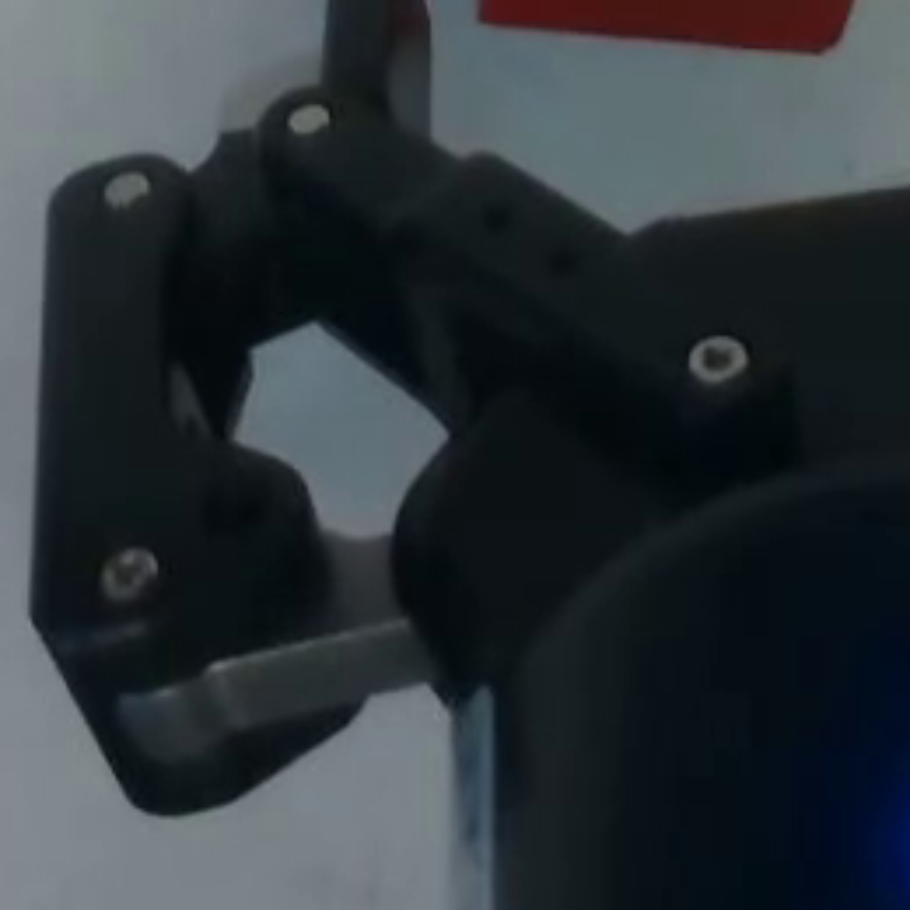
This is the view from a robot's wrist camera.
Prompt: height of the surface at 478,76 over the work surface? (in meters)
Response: 0.000 meters.

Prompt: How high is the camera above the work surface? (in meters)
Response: 0.263 meters.

